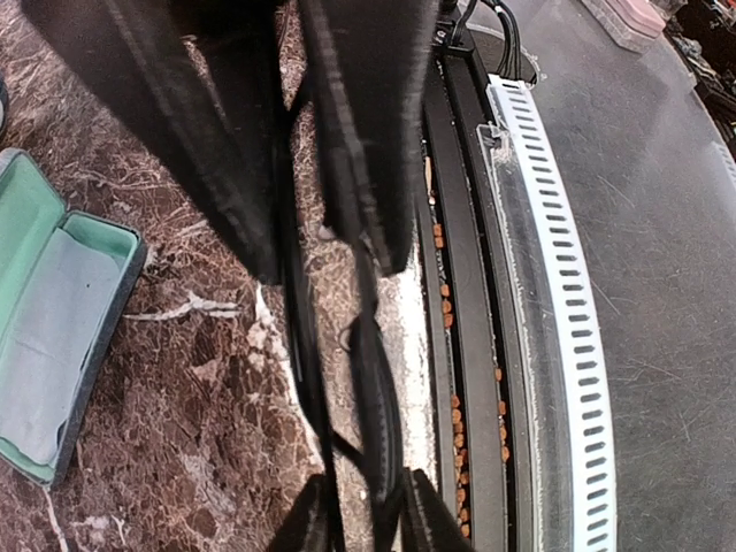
what is distance of point x=630, y=261 to the camera
Use a full sentence.
Point x=630, y=261 is at a depth of 262 millimeters.
What distance separates point x=110, y=239 from the camera? Use a full sentence.
The distance between the lens and point x=110, y=239 is 208 millimeters.
Is point x=631, y=20 more distant from the camera than 200 millimeters?
yes
What's the as-the-crow-flies distance from point x=110, y=239 to point x=468, y=407? Use a full sentence.
The estimated distance from point x=468, y=407 to point x=110, y=239 is 235 millimeters.
Which is closer: point x=588, y=140, point x=468, y=407? Use a full sentence.
In the depth comparison of point x=588, y=140 and point x=468, y=407, the closer one is point x=468, y=407.
